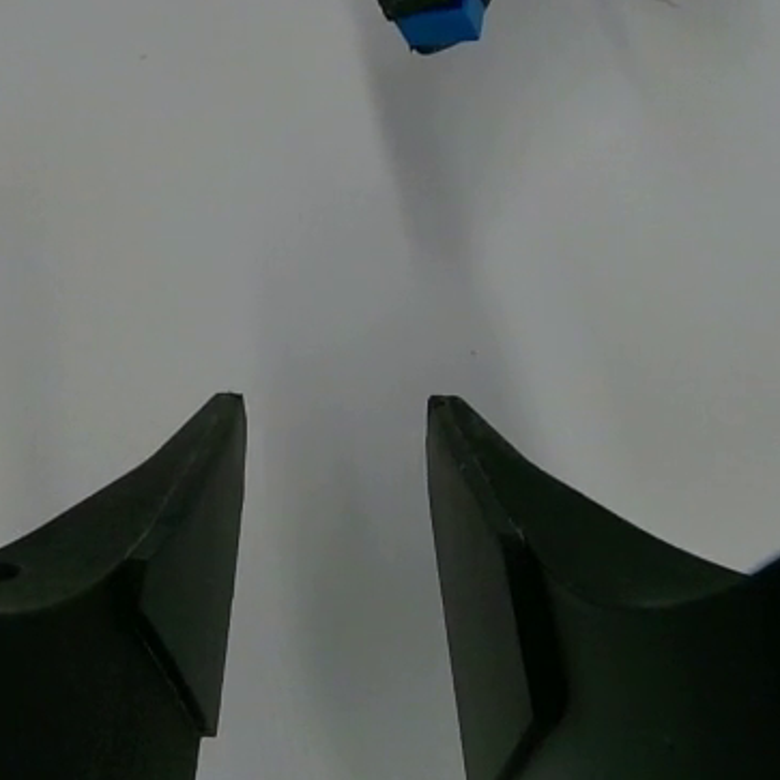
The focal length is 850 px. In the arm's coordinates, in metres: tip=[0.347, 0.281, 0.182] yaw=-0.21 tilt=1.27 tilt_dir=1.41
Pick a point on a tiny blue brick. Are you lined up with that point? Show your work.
Tiny blue brick: pixel (445, 26)
Where the gripper would land if it went straight down: (423, 552)
Offset right in the image ~ 0.024 m
Offset up in the image ~ 0.079 m
Image right, in the arm's axes = (cos(yaw), sin(yaw)) = (cos(-0.21), sin(-0.21)) = (0.978, -0.208)
Image up, in the arm's axes = (-sin(yaw), cos(yaw)) = (0.208, 0.978)
Move = offset right * image right + offset up * image up = 0.024 * (0.978, -0.208) + 0.079 * (0.208, 0.978) = (0.040, 0.072) m
Target = tip + move = (0.347, 0.281) + (0.040, 0.072) = (0.387, 0.353) m
Distance to move = sqrt(0.040**2 + 0.072**2) = 0.082 m
Lined up (within 0.02 m)? 0.082 >= 0.02, so no
